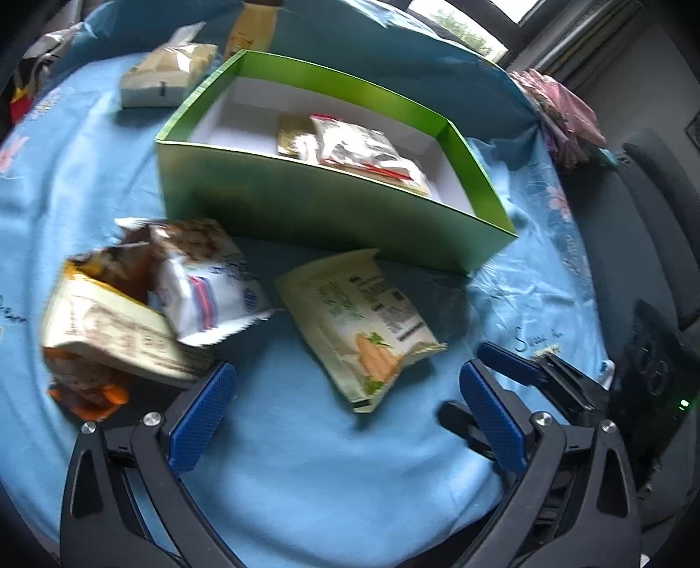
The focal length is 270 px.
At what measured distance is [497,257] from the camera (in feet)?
1.005

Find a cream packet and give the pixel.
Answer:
(168, 74)

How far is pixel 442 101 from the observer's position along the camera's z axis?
0.454m

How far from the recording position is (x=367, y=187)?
14.6 centimetres

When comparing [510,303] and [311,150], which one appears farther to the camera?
[510,303]

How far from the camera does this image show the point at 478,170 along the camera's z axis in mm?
246

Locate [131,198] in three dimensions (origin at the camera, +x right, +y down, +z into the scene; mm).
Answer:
(-168, -67, 146)

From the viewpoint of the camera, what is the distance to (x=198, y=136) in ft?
0.544

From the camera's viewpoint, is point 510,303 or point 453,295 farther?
point 510,303

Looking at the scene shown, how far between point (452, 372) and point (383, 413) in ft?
0.231

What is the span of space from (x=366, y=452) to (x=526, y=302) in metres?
0.279

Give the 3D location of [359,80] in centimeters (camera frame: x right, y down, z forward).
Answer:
(0.9, -23.3, 23.9)

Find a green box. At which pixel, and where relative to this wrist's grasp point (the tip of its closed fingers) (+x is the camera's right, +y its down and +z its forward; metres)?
(306, 209), offset (-0.028, -0.081, 0.029)

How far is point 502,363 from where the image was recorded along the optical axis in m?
0.171

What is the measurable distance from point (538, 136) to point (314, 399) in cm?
84.2

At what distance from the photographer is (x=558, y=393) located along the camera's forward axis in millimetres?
139

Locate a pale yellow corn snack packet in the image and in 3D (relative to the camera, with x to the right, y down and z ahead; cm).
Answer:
(359, 323), at (0.5, 2.2, 15.7)

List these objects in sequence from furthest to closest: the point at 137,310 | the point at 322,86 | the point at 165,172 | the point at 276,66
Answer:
1. the point at 322,86
2. the point at 276,66
3. the point at 165,172
4. the point at 137,310

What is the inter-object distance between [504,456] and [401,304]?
12.5cm

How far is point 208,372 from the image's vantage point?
0.094 metres

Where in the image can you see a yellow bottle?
(251, 29)
